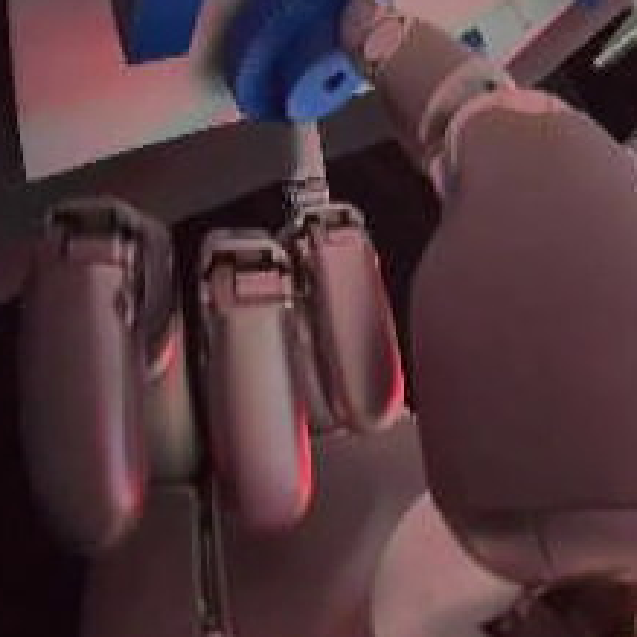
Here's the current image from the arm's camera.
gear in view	Y
